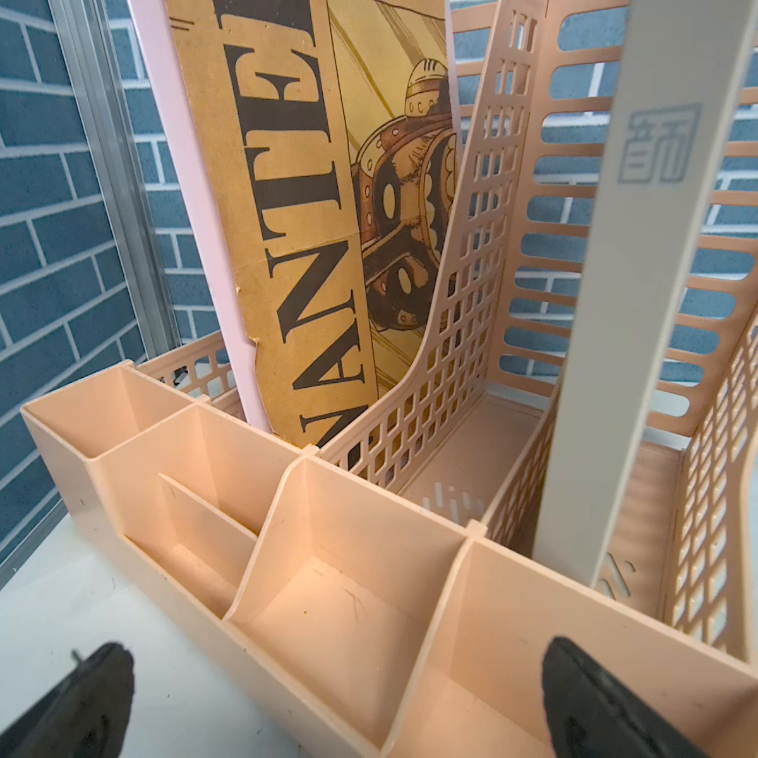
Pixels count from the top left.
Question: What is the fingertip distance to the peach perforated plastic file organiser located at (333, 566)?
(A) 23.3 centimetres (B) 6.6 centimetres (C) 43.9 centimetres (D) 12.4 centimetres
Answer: D

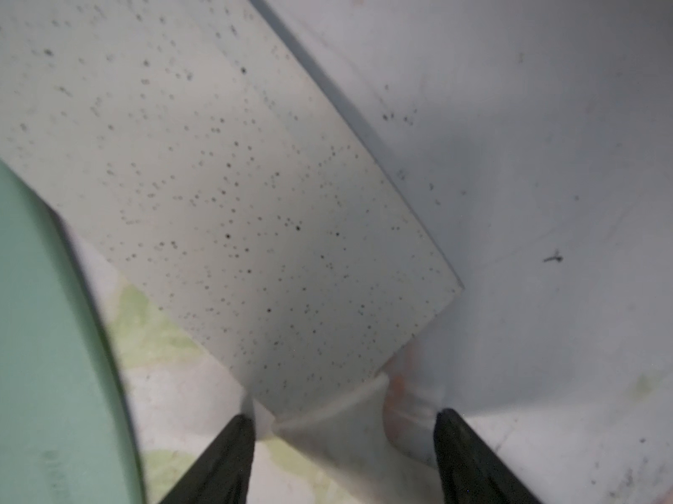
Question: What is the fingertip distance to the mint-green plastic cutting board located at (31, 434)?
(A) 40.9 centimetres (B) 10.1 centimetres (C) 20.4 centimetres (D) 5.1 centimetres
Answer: B

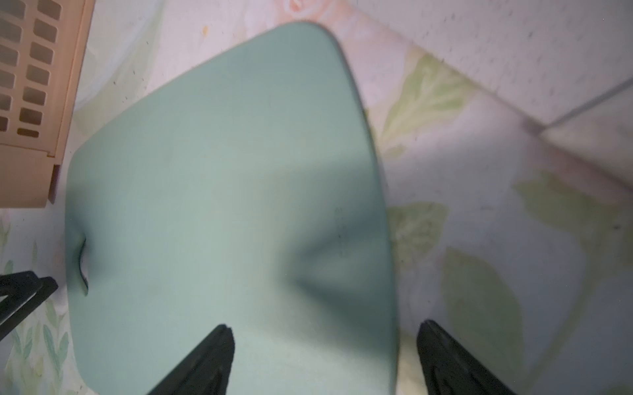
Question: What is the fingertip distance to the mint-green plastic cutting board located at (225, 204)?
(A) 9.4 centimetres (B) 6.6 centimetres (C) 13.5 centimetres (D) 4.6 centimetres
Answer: A

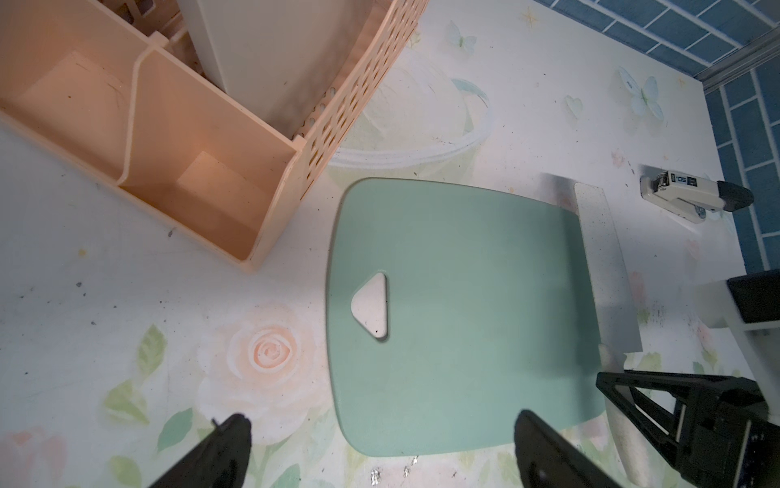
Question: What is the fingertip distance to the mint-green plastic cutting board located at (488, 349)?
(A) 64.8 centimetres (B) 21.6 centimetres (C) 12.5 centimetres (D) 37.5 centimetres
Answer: B

